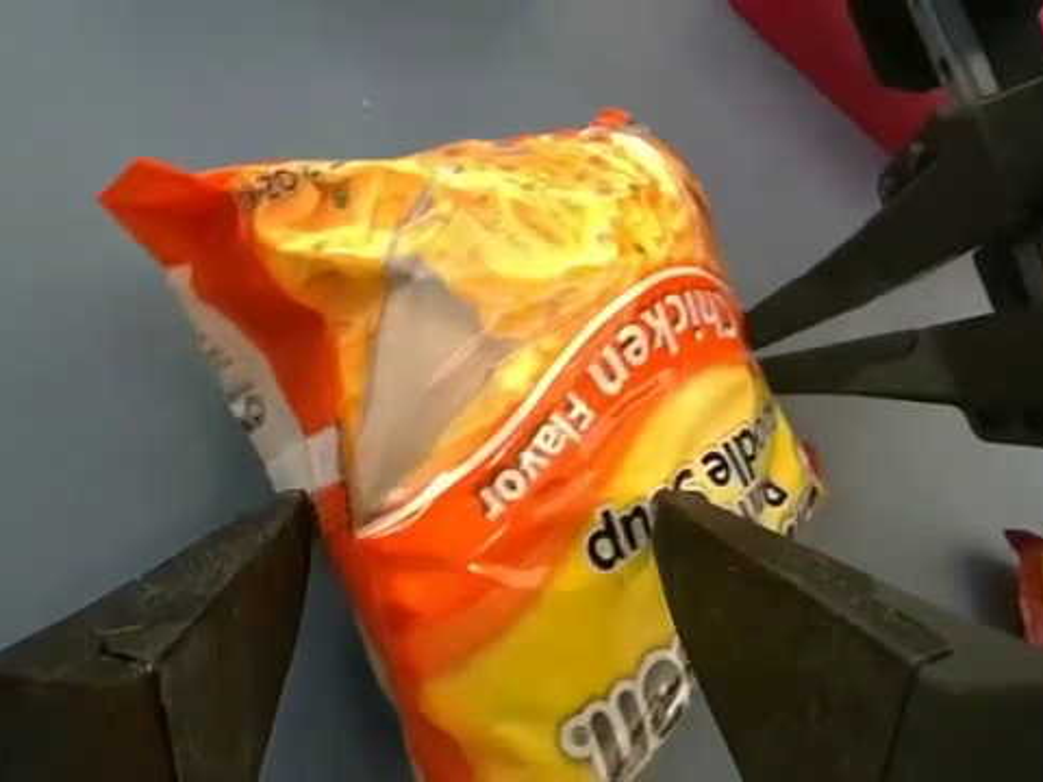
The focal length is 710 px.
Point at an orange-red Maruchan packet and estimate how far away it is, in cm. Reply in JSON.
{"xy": [461, 303], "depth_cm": 10.0}
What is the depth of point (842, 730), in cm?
6.6
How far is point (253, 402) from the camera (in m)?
0.105
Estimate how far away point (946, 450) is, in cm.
24.0
